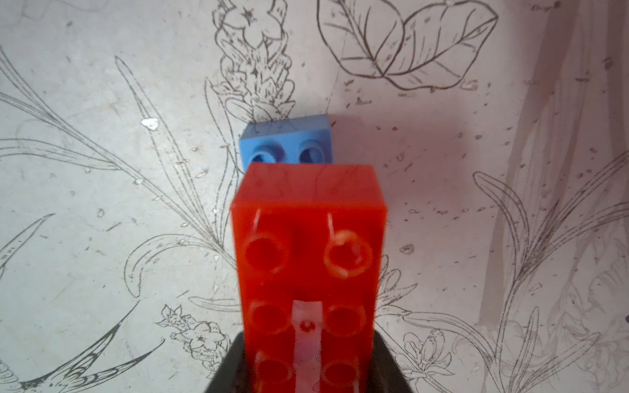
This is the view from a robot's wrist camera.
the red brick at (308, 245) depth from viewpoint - 6.7 cm
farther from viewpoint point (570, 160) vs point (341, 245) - Point (570, 160)
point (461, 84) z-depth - 11.8 cm
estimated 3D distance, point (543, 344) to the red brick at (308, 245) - 17.9 cm
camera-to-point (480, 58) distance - 11.5 cm
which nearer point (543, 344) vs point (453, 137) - Point (453, 137)
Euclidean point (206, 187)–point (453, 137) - 10.3 cm
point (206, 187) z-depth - 13.2 cm
